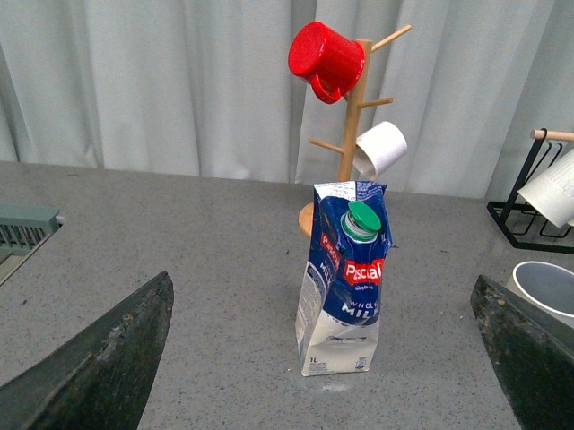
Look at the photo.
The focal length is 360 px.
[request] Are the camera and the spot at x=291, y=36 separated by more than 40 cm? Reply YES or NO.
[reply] YES
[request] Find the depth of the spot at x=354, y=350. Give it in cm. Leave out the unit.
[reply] 36.1
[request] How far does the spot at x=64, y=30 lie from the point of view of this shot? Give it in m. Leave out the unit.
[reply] 0.626
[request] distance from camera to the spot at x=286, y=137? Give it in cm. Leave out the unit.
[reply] 68.8
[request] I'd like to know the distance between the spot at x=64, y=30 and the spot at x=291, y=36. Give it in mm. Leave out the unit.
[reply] 403
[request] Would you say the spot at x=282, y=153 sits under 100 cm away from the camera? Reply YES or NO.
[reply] YES
